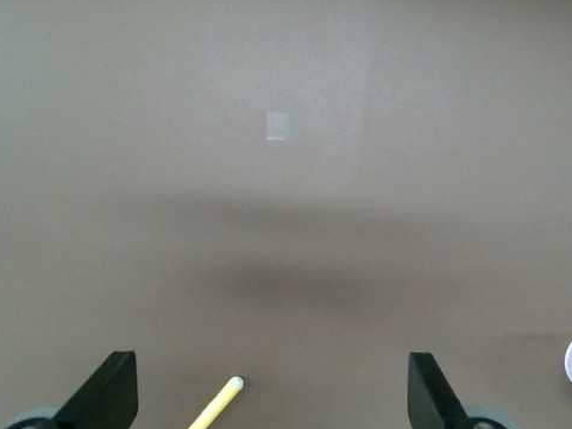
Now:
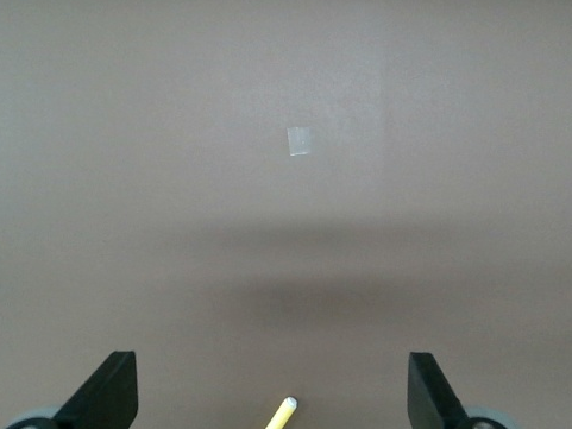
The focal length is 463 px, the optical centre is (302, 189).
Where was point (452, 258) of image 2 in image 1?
[412, 259]
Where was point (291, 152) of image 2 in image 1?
[268, 136]
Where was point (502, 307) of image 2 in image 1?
[453, 311]
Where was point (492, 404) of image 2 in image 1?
hidden
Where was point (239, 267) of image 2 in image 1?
[202, 244]
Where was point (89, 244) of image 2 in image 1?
[52, 202]
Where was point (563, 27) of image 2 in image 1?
[547, 49]
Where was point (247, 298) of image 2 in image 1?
[207, 275]
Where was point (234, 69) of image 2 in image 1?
[221, 45]
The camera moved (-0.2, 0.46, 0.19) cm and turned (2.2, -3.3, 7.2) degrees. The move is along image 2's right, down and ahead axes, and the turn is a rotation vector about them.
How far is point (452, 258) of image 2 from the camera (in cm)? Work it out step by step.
Same point in image 1: (412, 259)
Lens distortion: small
Corrected for the turn = (412, 259) rotated by (-2.2, 3.3, -7.2) degrees = (451, 262)
Parallax in y = 262 - 258 = 4 px, too small to triangulate
Depth ~ 50.8 cm
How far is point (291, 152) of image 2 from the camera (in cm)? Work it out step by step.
Same point in image 1: (268, 136)
Lens distortion: small
Corrected for the turn = (268, 136) rotated by (-2.2, 3.3, -7.2) degrees = (290, 157)
Parallax in y = 157 - 152 = 5 px, too small to triangulate
Depth ~ 51.1 cm
